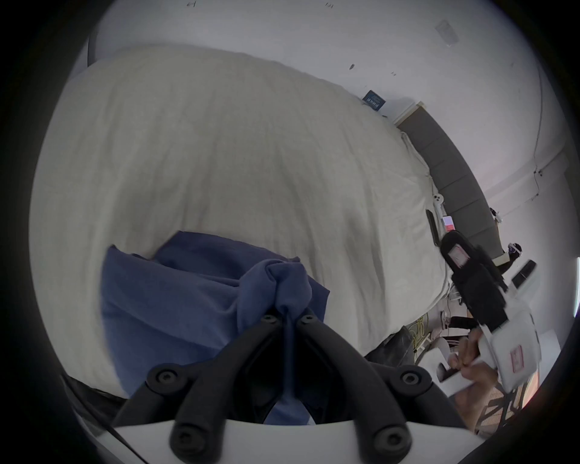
Say the depth of the surface at (262,89). [centimeters] 34.8 centimetres.
Tell me how much more distant the surface at (363,208) is than the surface at (172,129). [centimeters] 14.4 centimetres.
From the camera, how far is the surface at (353,303) (centimeters)? 24.7 centimetres.
How far does the camera sit from the surface at (370,156) (centimeters)? 46.4 centimetres.
Guess how far the surface at (329,166) is from the lens. [centimeters] 33.2 centimetres.
